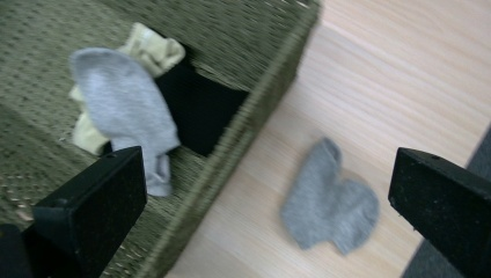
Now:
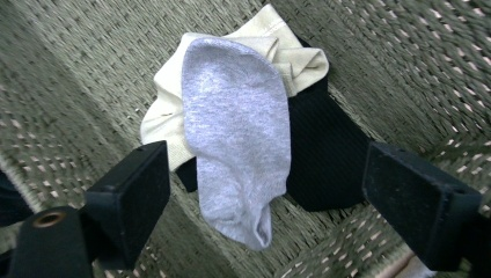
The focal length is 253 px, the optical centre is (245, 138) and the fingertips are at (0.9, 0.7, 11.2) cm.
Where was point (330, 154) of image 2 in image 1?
[201, 106]
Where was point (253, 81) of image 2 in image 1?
[126, 72]
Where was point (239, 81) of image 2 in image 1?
[117, 75]
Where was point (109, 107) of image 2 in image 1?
[50, 129]
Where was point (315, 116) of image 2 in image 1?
[180, 84]
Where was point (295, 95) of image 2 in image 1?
[163, 74]
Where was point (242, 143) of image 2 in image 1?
[130, 114]
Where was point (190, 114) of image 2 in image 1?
[90, 106]
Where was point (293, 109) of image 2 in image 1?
[161, 83]
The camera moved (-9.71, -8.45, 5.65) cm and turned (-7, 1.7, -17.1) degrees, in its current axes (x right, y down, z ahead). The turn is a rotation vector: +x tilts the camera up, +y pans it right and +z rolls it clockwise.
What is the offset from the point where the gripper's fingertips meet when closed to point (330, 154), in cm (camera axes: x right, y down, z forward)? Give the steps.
Same point in image 1: (201, 106)
Lens distortion: small
Without the rotation = (201, 106) rotated by (7, -1.7, 17.1) degrees = (208, 61)
Disparity in x = 208 - 330 = -122 px
Pixels from centre = 208 - 245 = -37 px
Depth = (focal length * move right - pixels from centre * move ahead) / disparity = (253 * (-9.71) - (-37) * 5.65) / (-122) = (-2456.63 - (-209.05)) / (-122) = -2247.58 / (-122) = 18.4 cm
Right of the camera = (x - centre x) * depth / focal length = (330 - 245) * 18.4 / 253 = 6.2 cm
Down from the camera = (y - centre y) * depth / focal length = (154 - 138) * 18.4 / 253 = 1.2 cm
Offset = (right, down, depth) - fingertips = (6.2, 1.2, 18.4) - (0.9, 0.7, 11.2) = (5.3, 0.5, 7.2) cm
Between the fingers? no
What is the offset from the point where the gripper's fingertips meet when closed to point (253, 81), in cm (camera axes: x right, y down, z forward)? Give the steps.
Same point in image 1: (126, 72)
Lens distortion: small
Without the rotation = (126, 72) rotated by (7, -1.7, 17.1) degrees = (142, 1)
Disparity in x = 142 - 253 = -111 px
Pixels from centre = 142 - 245 = -103 px
Depth = (focal length * move right - pixels from centre * move ahead) / disparity = (253 * (-9.71) - (-103) * 5.65) / (-111) = (-2456.63 - (-581.95)) / (-111) = -1874.68 / (-111) = 16.9 cm
Right of the camera = (x - centre x) * depth / focal length = (253 - 245) * 16.9 / 253 = 0.5 cm
Down from the camera = (y - centre y) * depth / focal length = (81 - 138) * 16.9 / 253 = -3.8 cm
Offset = (right, down, depth) - fingertips = (0.5, -3.8, 16.9) - (0.9, 0.7, 11.2) = (-0.4, -4.5, 5.7) cm
Between the fingers? no
